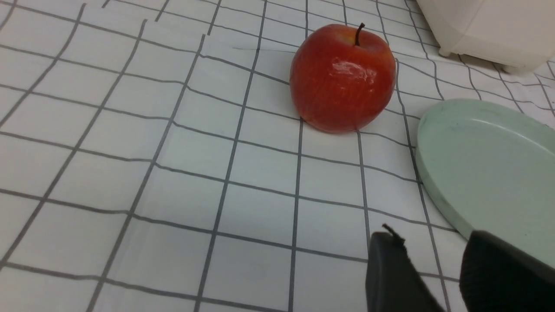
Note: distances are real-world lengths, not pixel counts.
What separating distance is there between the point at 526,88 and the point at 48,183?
0.49m

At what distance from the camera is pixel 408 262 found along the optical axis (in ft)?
0.32

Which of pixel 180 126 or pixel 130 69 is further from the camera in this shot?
pixel 130 69

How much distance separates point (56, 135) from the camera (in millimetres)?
239

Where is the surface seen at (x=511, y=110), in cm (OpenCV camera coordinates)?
(22.2, -4.8, 37.8)

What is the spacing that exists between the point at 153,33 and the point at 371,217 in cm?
23.5

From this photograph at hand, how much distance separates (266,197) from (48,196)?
0.12 meters

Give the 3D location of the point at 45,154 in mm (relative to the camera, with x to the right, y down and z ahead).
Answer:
(-136, -4, 228)

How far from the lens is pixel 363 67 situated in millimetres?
265

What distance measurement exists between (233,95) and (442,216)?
0.591 ft

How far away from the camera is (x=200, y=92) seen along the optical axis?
300mm

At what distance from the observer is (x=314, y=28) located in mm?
420

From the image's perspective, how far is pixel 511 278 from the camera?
9.2cm

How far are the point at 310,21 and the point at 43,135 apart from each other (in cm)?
29.5

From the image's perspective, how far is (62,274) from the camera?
18.7 cm

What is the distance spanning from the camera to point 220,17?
38.4cm

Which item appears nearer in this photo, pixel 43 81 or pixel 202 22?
pixel 43 81

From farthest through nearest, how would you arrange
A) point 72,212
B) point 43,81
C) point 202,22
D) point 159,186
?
1. point 202,22
2. point 43,81
3. point 159,186
4. point 72,212

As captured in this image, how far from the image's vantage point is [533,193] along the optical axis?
0.32 meters

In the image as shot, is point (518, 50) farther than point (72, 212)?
Yes

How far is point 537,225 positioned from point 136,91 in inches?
12.39

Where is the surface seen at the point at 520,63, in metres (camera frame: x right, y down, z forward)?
(0.271, -0.110, 0.445)

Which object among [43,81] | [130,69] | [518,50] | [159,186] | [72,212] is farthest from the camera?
[518,50]
